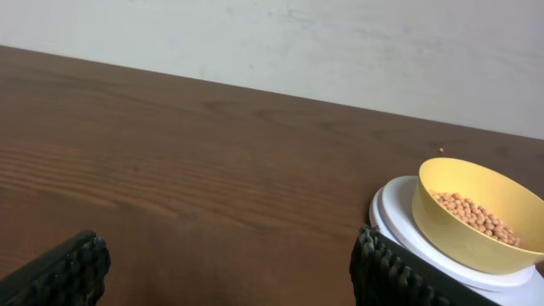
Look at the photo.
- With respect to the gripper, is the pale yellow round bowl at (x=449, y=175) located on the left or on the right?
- Going by the photo, right.
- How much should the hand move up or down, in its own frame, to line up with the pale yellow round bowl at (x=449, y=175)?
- The gripper should go 0.113 m down.
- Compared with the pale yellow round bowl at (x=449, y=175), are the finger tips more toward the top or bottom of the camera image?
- The finger tips are nearer the bottom of the camera image than the pale yellow round bowl at (x=449, y=175).
